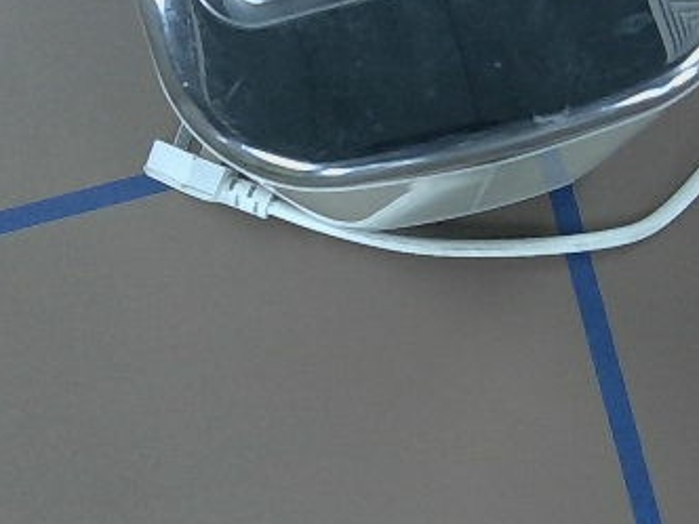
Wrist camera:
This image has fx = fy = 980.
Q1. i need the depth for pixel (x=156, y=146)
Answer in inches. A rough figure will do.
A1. 15 in.

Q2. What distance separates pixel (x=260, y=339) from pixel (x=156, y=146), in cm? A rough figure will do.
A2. About 9 cm.

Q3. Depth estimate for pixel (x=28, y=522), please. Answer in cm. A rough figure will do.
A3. I'd say 41 cm.

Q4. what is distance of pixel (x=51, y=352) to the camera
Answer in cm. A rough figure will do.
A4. Approximately 41 cm.

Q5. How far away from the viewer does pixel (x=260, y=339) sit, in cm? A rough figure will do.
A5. Depth: 40 cm.

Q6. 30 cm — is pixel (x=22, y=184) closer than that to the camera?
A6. no

